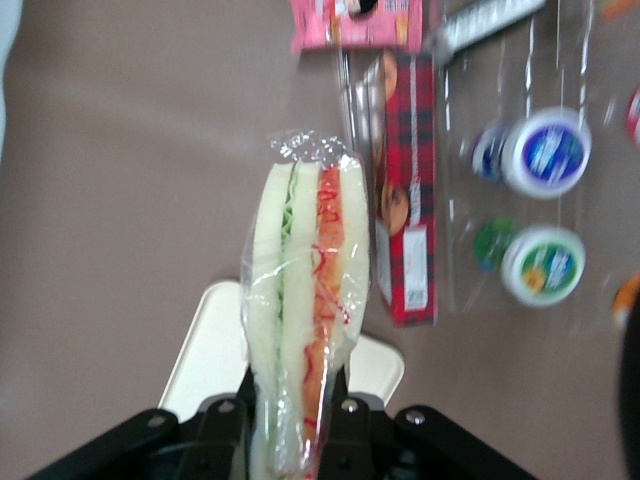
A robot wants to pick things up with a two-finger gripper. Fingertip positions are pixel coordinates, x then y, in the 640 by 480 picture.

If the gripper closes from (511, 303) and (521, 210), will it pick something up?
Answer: Yes

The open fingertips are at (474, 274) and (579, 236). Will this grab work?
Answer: Yes

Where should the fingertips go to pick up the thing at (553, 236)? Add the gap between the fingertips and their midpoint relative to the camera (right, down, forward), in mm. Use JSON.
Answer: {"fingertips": [[499, 299], [554, 214]], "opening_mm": 81, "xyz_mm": [165, 14, 312]}

